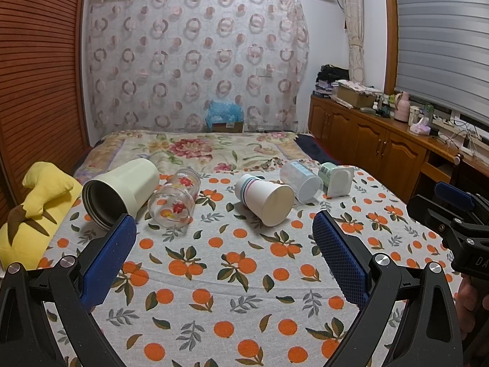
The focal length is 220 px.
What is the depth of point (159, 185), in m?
0.44
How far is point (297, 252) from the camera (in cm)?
28.0
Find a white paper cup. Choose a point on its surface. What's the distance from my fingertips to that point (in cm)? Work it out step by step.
Where the fingertips would meet: pixel (224, 209), depth ≈ 13.1 cm
White paper cup: pixel (267, 202), depth ≈ 31.1 cm
Ahead = object depth - fingertip depth = 31.1 - 13.1 = 18.0 cm
Right of the fingertips ≈ 6.1 cm
Down from the fingertips ≈ 3.8 cm
Distance = sqrt(ahead^2 + right^2 + down^2) = sqrt(18.0^2 + 6.1^2 + 3.8^2) = 19.4 cm
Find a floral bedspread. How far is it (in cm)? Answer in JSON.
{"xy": [197, 149], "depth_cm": 133.7}
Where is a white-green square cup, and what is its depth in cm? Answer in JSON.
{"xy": [336, 179], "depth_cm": 40.3}
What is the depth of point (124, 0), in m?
1.66
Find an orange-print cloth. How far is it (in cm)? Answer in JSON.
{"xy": [225, 285], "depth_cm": 23.1}
